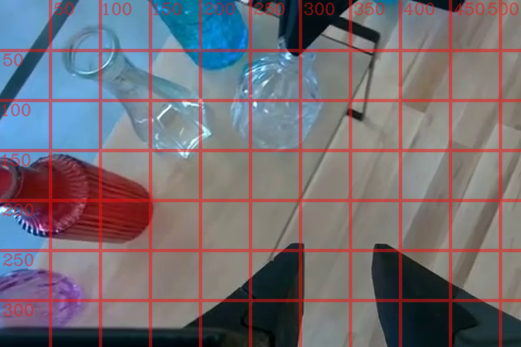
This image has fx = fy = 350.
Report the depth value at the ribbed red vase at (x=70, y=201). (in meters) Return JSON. {"result_m": 0.234}
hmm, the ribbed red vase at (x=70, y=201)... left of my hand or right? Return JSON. {"result": "left"}
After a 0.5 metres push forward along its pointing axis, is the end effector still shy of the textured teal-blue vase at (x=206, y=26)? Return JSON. {"result": false}
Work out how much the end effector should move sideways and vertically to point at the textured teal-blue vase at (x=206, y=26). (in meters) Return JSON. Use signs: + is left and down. {"left_m": 0.097, "down_m": -0.090}
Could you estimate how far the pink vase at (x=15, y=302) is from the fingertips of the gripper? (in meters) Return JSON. {"result_m": 0.270}
